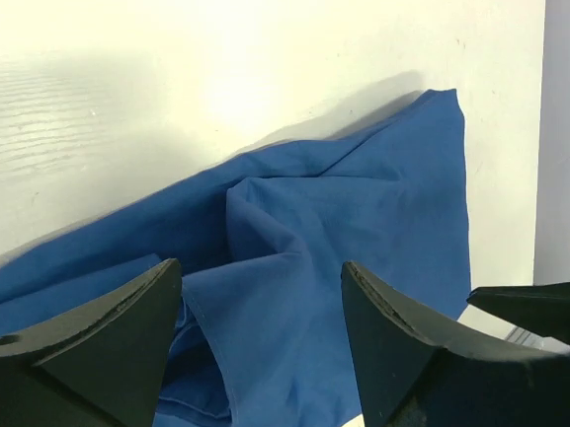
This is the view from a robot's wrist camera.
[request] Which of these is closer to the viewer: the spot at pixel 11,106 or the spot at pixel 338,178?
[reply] the spot at pixel 11,106
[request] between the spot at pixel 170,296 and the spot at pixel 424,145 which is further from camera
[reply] the spot at pixel 424,145
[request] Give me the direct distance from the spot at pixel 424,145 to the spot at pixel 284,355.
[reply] 0.248 meters
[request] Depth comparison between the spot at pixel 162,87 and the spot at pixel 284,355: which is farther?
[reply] the spot at pixel 162,87
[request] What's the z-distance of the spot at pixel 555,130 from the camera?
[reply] 0.735 meters
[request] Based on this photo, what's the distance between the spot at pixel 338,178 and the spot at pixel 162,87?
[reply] 0.144 meters
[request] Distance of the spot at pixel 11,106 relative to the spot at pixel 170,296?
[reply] 0.159 meters
